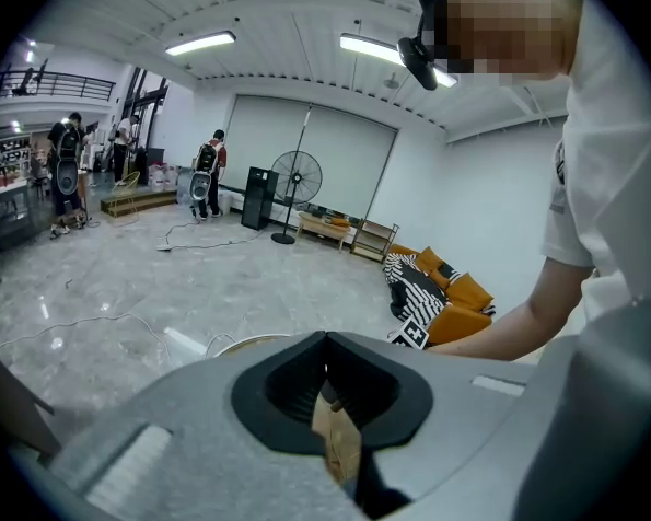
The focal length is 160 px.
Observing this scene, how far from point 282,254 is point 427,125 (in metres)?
3.611

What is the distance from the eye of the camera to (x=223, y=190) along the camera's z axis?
3.129m

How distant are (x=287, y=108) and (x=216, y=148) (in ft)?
5.611

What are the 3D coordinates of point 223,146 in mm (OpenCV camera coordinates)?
(-1709, -1895, 2126)

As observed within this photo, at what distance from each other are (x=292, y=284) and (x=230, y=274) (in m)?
0.675

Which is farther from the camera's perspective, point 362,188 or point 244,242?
point 362,188

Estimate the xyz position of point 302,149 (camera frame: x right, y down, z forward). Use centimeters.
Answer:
(-46.8, -225.5, 291.5)

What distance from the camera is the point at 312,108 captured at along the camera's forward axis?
99.80 inches

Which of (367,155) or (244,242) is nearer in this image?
(244,242)

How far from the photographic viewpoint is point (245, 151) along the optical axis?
115.80 inches

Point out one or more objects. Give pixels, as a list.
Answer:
- tan paper wrapper [337, 440]

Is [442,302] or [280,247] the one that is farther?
[280,247]

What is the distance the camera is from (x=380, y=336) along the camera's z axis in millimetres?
1452

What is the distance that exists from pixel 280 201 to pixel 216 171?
149.2 centimetres

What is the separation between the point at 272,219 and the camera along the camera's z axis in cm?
339.6

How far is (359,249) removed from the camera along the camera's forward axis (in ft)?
10.500

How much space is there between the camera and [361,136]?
2713mm

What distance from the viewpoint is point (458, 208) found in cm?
210.0
